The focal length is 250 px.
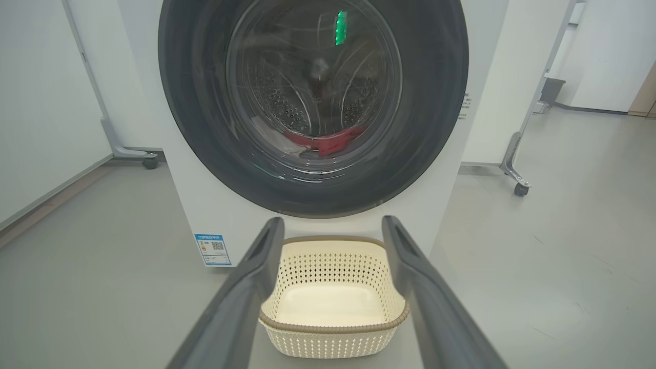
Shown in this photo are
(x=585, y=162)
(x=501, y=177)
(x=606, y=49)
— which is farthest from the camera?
(x=606, y=49)

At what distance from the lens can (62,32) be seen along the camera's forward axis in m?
0.699

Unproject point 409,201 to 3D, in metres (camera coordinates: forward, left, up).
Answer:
(0.519, -0.163, -0.015)

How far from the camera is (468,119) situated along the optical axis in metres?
0.431

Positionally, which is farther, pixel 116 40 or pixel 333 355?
pixel 116 40

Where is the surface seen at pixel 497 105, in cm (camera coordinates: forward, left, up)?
(99.1, -67.1, 35.5)

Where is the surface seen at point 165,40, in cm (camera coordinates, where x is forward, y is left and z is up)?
(34.1, 23.1, 21.6)

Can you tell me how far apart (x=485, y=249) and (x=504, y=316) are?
219 millimetres

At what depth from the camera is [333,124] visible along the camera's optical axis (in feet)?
1.587

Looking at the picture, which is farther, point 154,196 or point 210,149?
point 154,196

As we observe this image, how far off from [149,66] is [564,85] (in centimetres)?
365.9

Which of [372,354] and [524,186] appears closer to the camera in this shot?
[372,354]

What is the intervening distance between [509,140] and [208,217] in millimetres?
1195

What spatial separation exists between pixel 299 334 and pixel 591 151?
215.1 centimetres

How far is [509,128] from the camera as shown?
103.9 cm

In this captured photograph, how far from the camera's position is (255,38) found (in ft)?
1.288

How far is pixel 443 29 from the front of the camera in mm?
338

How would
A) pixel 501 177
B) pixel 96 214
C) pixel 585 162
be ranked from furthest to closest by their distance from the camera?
pixel 585 162 → pixel 501 177 → pixel 96 214

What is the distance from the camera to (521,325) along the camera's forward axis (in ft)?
1.726

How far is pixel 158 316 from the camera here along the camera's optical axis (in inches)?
19.29

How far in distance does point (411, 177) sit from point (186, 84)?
0.397 metres

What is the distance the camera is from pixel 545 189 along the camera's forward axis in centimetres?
105.6

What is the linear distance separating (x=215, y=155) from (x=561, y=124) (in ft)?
9.268
